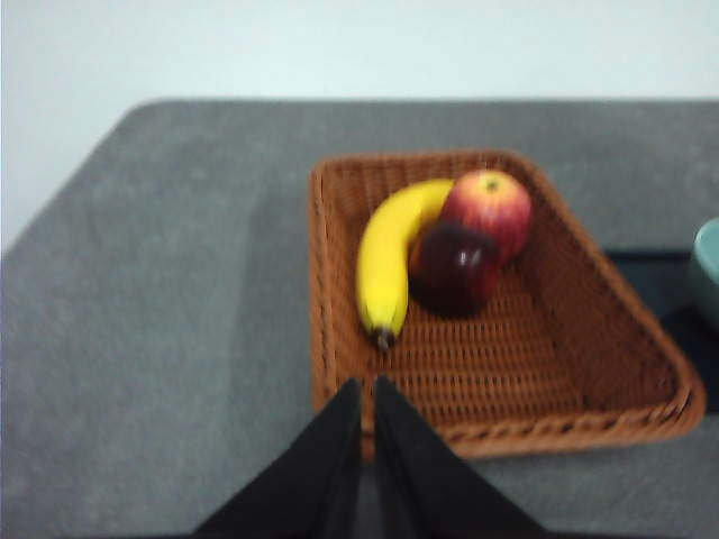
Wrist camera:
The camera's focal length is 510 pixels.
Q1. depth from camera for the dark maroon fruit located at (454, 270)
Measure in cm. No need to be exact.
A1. Roughly 33 centimeters from the viewpoint.

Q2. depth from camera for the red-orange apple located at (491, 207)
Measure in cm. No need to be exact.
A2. Roughly 37 centimeters from the viewpoint.

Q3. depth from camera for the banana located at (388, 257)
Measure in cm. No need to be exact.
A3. Roughly 35 centimeters from the viewpoint.

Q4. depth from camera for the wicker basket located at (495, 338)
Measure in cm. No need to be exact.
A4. Roughly 35 centimeters from the viewpoint.

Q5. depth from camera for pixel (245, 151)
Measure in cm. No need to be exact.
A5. Roughly 59 centimeters from the viewpoint.

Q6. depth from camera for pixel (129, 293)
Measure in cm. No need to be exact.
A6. Roughly 40 centimeters from the viewpoint.

